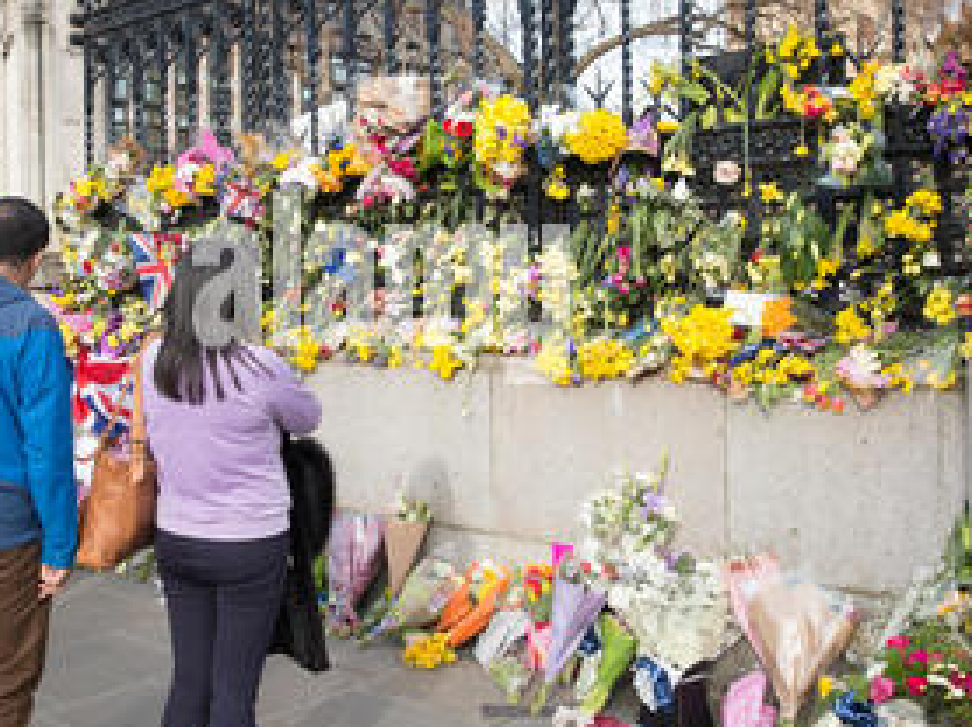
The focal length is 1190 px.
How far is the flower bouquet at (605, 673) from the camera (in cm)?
444.1
